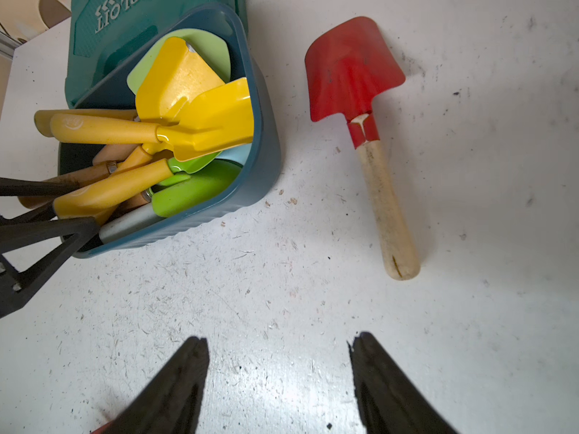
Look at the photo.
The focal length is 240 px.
### Would a sideways shift to the camera's right take the gripper toward or away from the yellow shovel at pixel column 214, row 127?
away from

### If the red-bladed shovel at pixel column 354, row 69 stays put and the yellow shovel at pixel column 214, row 127 is nudged so they touch, which way is the yellow shovel at pixel column 214, row 127 nudged, left or right, as the camera sees it?
right

